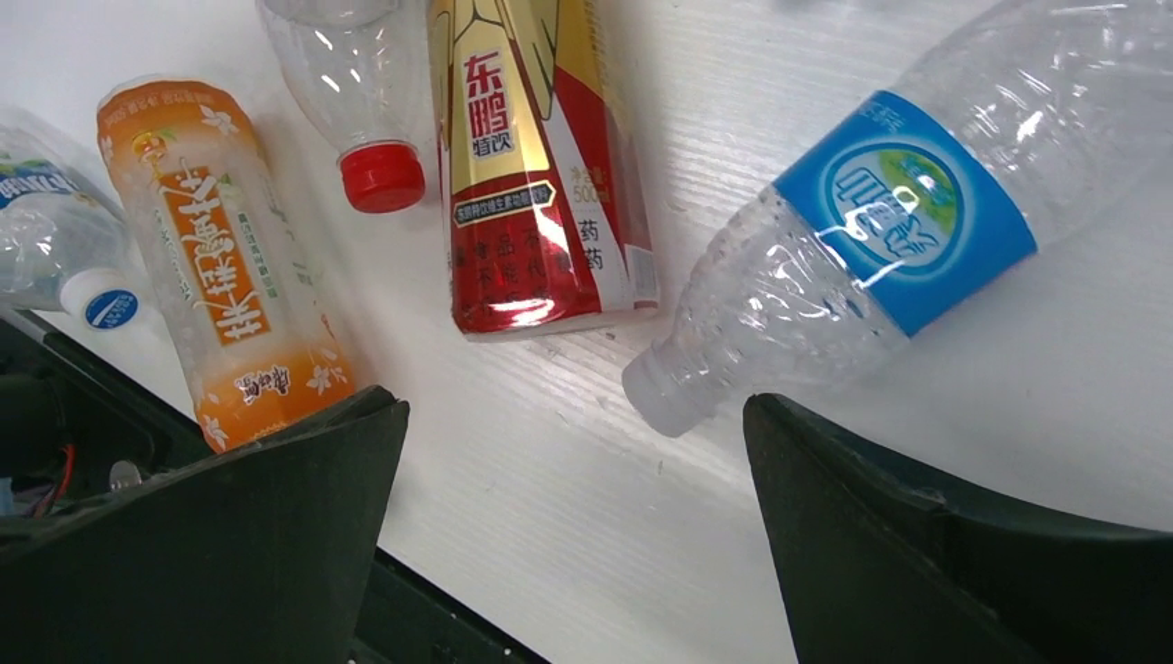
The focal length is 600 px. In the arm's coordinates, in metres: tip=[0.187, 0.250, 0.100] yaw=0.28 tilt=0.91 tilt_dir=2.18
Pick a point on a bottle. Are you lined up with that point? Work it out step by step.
Bottle: pixel (980, 159)
Going straight down, the gripper lands at: (634, 380)
Gap right in the picture ≈ 0.092 m
Gap up in the picture ≈ 0.061 m
Picture right, in the arm's axes = (cos(yaw), sin(yaw)) = (cos(0.28), sin(0.28)) = (0.961, 0.276)
Picture up, in the arm's axes = (-sin(yaw), cos(yaw)) = (-0.276, 0.961)
Move = gap right × picture right + gap up × picture up = 0.092 × (0.961, 0.276) + 0.061 × (-0.276, 0.961) = (0.072, 0.084) m
Goal = tip + move = (0.187, 0.250) + (0.072, 0.084) = (0.259, 0.334) m
Distance to move = √(0.072² + 0.084²) = 0.111 m
Lined up (within 0.02 m)? 0.111 ≥ 0.02, so no
